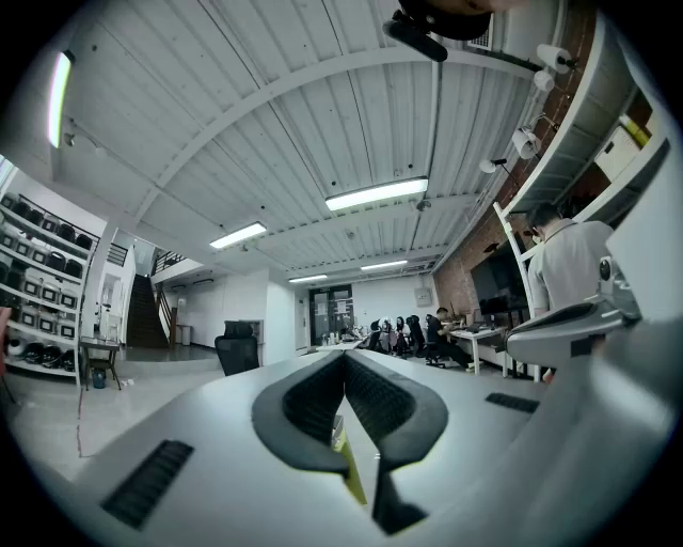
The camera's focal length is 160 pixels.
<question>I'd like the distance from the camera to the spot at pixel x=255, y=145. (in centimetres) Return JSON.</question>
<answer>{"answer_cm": 127.5}</answer>
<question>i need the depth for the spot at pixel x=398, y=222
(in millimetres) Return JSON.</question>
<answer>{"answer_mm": 2867}</answer>
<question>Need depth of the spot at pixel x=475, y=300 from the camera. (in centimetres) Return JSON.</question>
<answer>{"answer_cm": 276.7}</answer>
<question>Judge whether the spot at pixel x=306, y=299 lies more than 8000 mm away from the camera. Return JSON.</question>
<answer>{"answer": false}</answer>
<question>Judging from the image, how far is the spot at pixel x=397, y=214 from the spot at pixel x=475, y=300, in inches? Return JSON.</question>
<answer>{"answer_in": 97.0}</answer>
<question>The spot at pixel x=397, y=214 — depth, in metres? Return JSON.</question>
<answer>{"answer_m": 2.342}</answer>
